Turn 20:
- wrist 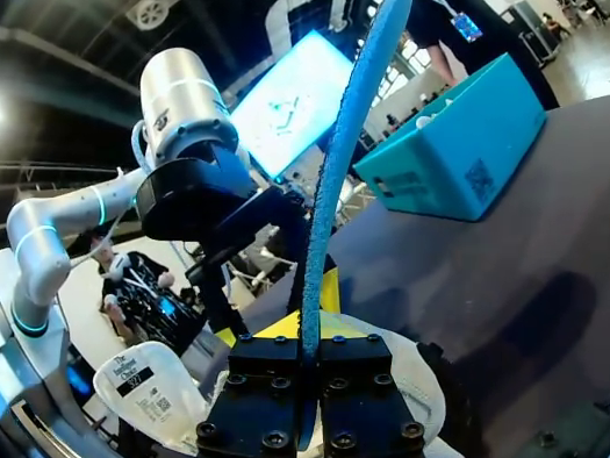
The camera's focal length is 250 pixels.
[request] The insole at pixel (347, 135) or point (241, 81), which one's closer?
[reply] insole at pixel (347, 135)
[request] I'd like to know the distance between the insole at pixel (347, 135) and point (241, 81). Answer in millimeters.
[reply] 6051
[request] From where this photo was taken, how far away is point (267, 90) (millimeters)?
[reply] 1575
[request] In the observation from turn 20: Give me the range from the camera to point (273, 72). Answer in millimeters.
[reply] 1502
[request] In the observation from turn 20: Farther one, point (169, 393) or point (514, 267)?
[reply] point (514, 267)
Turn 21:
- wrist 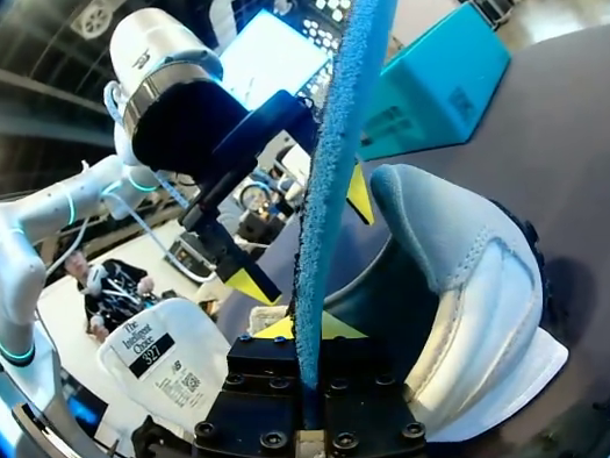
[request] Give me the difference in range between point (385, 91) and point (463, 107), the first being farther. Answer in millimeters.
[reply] 50
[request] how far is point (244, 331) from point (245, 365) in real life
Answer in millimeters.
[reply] 427
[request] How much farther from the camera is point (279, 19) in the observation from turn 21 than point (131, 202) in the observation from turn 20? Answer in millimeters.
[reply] 629
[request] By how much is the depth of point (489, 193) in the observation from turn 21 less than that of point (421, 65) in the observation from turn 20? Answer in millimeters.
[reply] 4499
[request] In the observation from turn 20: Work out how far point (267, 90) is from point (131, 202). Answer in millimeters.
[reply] 1414
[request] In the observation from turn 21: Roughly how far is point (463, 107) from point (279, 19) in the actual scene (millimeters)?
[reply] 1580
